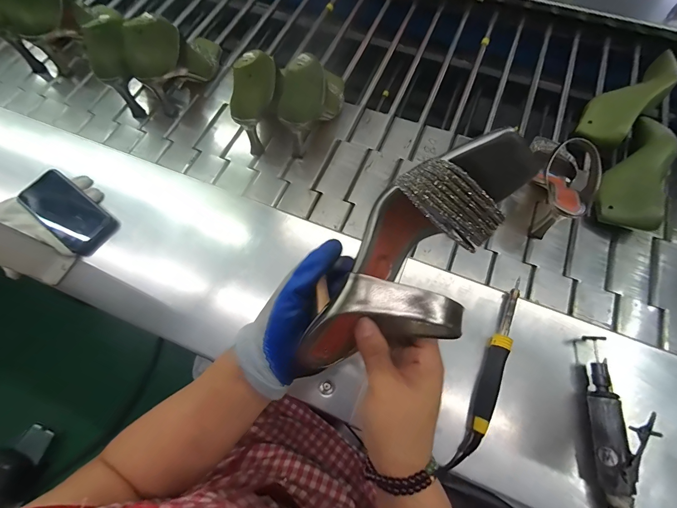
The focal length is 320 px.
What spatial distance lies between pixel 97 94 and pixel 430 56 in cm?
86.8

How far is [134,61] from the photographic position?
0.566 meters

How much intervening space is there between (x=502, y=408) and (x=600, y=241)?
35.6 cm

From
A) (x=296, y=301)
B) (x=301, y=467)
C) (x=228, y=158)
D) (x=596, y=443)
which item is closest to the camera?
(x=296, y=301)

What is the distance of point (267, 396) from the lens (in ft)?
0.934

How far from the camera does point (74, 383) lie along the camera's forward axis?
52.36 inches

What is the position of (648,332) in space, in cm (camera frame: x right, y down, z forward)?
(46.8, 11.8, 48.2)

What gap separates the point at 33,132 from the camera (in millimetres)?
623

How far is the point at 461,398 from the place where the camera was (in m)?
0.418

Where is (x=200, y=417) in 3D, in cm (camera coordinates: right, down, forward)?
(-12.6, 15.0, 29.2)

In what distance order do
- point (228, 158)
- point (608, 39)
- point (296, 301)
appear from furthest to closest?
point (608, 39) → point (228, 158) → point (296, 301)

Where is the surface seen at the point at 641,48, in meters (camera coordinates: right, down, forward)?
(0.700, -0.475, 0.737)

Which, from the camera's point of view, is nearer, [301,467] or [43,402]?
[301,467]

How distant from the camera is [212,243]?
53.8cm

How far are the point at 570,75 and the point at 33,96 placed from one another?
1.201 meters

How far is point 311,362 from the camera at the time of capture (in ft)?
0.864

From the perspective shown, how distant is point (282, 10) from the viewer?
79.7 cm

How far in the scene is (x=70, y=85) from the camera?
72.6cm

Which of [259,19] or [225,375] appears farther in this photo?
[259,19]

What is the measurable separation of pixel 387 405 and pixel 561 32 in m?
0.970

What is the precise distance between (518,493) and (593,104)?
696 mm

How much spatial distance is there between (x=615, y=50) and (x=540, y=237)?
57.7 cm

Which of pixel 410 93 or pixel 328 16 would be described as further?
pixel 410 93
